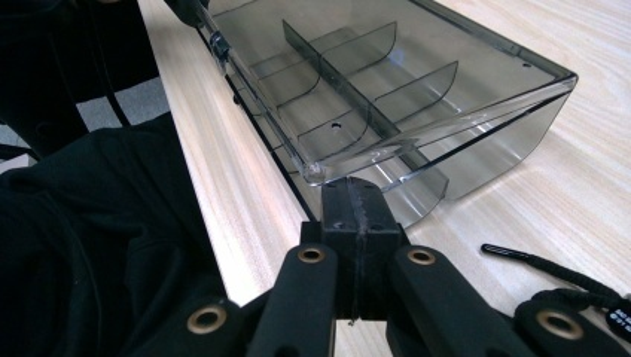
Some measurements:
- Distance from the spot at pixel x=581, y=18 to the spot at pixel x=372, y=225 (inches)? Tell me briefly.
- distance from the spot at pixel x=372, y=225 to the spot at pixel x=581, y=18 is roughly 10.6 in
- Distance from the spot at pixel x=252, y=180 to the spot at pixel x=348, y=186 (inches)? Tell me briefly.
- distance from the spot at pixel x=348, y=186 to the spot at pixel x=252, y=180 is roughly 4.0 in
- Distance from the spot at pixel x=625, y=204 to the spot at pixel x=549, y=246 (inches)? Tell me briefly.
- distance from the spot at pixel x=549, y=246 to the spot at pixel x=625, y=204 is roughly 1.7 in
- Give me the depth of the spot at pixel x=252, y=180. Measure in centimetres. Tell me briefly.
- The distance from the camera to the spot at pixel x=252, y=180 is 18.5 cm.
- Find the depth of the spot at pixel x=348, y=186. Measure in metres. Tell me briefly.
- The spot at pixel x=348, y=186 has a depth from the camera of 0.096 m.
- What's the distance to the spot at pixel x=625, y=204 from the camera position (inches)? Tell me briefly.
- The spot at pixel x=625, y=204 appears at a camera distance of 5.7 in.
